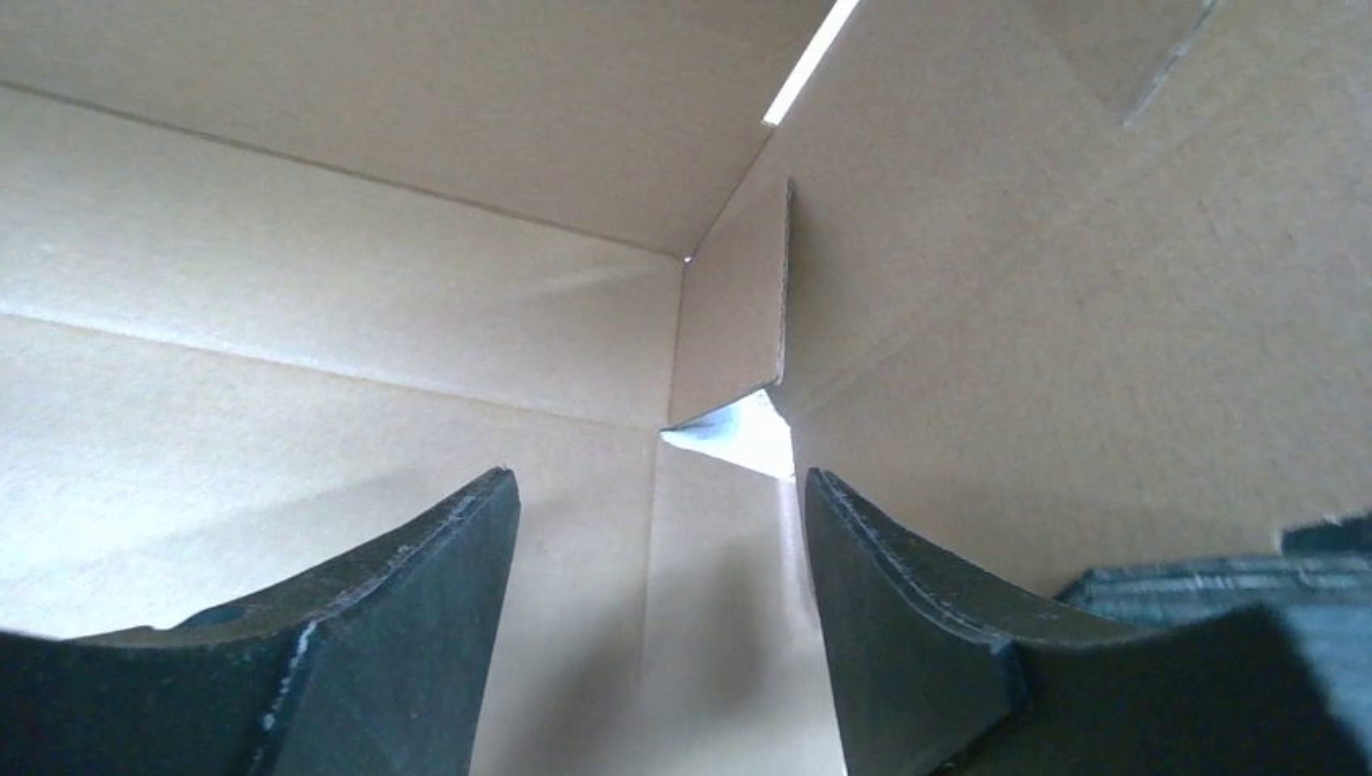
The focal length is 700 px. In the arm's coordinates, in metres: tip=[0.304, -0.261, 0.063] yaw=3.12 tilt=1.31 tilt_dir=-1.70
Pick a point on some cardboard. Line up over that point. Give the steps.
Cardboard: at (730, 319)
Going straight down, the gripper lands at: (592, 534)
Error right in the image ≈ 0.024 m
Error up in the image ≈ 0.053 m
Image right, in the arm's axes = (cos(yaw), sin(yaw)) = (cos(3.12), sin(3.12)) = (-1.000, 0.022)
Image up, in the arm's axes = (-sin(yaw), cos(yaw)) = (-0.022, -1.000)
Move = error right * image right + error up * image up = 0.024 * (-1.000, 0.022) + 0.053 * (-0.022, -1.000) = (-0.025, -0.052) m
New position = tip + move = (0.304, -0.261) + (-0.025, -0.052) = (0.279, -0.313) m
Length of the move = sqrt((-0.025)^2 + (-0.052)^2) = 0.058 m
Already lined up (within 0.02 m)? 0.058 >= 0.02, so no
